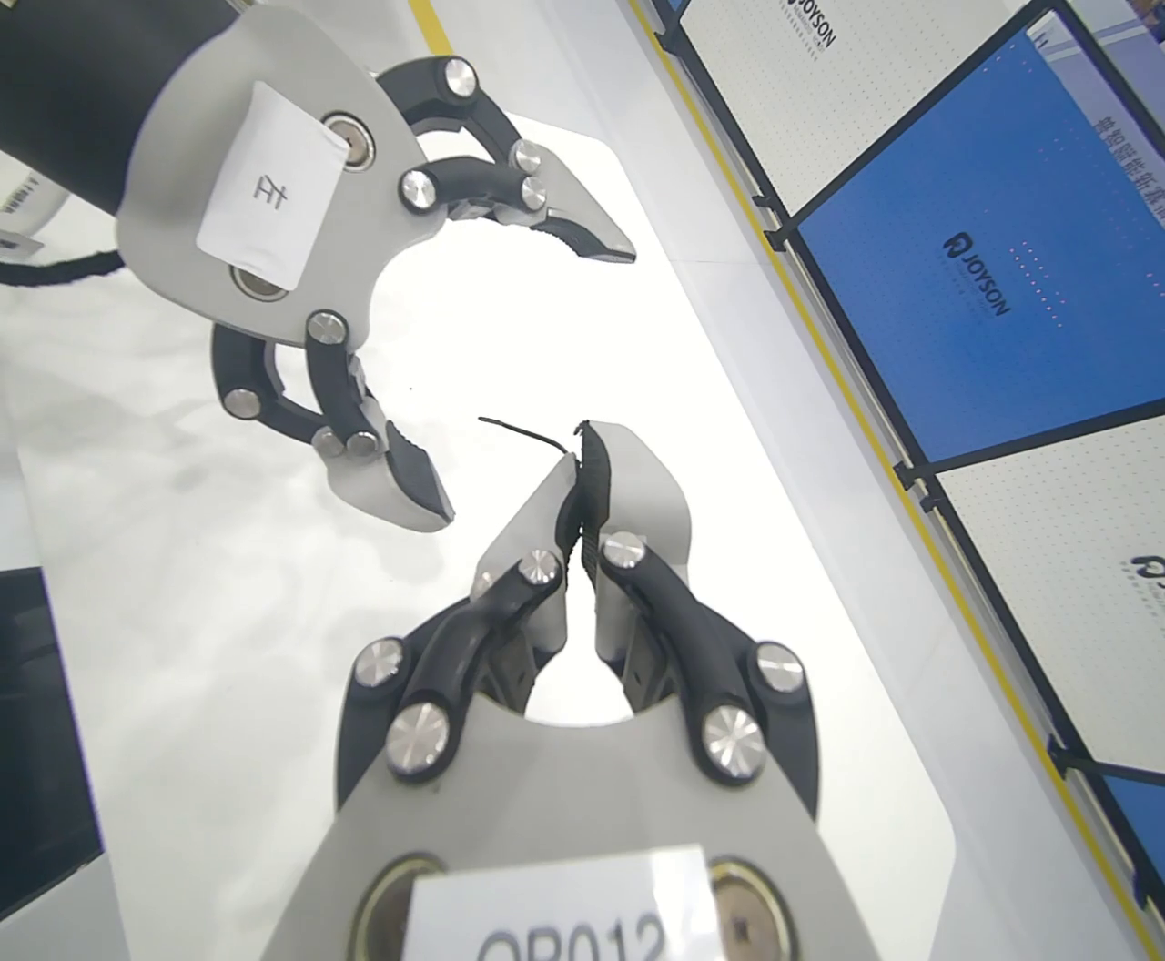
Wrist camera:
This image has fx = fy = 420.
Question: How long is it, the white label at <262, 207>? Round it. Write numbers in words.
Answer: Four centimetres.

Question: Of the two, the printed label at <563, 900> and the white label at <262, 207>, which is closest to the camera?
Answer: The printed label.

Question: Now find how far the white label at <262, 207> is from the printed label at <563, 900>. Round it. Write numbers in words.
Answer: Fourteen centimetres.

